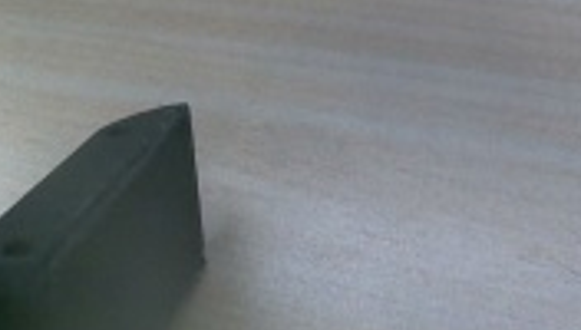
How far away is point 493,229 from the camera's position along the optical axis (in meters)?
0.103

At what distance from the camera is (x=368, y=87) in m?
0.115

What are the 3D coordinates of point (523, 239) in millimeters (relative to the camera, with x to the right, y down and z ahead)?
(34, 11, 102)

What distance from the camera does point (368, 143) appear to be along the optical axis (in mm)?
111

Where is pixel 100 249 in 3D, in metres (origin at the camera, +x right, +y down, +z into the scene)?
(-0.017, 0.008, 0.071)

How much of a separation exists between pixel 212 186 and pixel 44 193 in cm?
4.1

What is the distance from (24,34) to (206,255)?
0.052m

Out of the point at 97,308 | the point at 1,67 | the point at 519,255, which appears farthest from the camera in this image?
the point at 1,67

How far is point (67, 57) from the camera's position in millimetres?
124

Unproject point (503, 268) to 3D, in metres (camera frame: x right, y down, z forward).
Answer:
(0.030, 0.015, 0.100)

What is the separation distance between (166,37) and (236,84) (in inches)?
0.61

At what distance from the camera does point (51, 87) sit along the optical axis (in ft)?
0.402

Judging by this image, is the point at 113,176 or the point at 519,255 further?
the point at 519,255

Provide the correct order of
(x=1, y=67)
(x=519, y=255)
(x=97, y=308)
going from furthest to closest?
(x=1, y=67) > (x=519, y=255) > (x=97, y=308)

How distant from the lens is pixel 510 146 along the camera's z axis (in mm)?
107

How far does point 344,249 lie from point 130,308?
3.7 centimetres

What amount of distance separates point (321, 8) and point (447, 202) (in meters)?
0.041

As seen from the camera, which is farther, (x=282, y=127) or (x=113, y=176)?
(x=282, y=127)

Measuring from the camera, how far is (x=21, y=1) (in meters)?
0.130

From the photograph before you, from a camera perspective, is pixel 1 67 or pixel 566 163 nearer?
pixel 566 163

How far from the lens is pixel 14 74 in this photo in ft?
0.408

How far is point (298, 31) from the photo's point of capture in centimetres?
12.0

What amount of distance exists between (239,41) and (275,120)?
1.6cm
